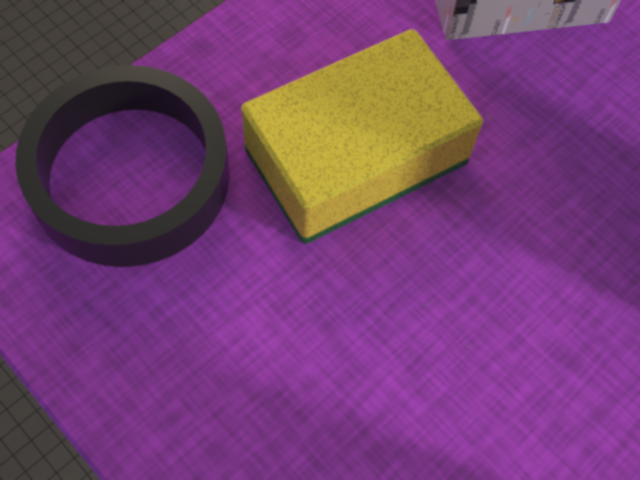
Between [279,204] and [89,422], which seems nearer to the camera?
[89,422]

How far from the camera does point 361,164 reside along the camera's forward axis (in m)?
0.375

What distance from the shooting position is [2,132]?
1.395 m

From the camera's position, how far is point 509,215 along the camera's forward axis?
0.410m

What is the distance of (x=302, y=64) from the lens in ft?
1.456

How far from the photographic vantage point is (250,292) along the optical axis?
1.276 feet

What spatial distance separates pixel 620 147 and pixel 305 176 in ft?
0.546

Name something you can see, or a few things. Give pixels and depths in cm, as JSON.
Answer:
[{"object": "sponge", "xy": [359, 134], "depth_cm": 38.1}]

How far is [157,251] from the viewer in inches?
15.15

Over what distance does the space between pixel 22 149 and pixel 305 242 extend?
0.440ft

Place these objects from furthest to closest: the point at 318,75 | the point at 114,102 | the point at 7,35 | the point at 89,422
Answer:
1. the point at 7,35
2. the point at 114,102
3. the point at 318,75
4. the point at 89,422

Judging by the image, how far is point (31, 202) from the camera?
1.239ft

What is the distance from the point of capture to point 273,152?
0.377 meters

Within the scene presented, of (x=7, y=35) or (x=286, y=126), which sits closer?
(x=286, y=126)

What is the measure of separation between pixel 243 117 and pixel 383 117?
6.3 centimetres

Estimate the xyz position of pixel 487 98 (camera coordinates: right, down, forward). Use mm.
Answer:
(85, -72, 439)

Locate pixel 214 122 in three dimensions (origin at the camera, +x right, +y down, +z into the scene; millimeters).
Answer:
(-49, -54, 399)

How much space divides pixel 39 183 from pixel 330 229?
0.431 ft
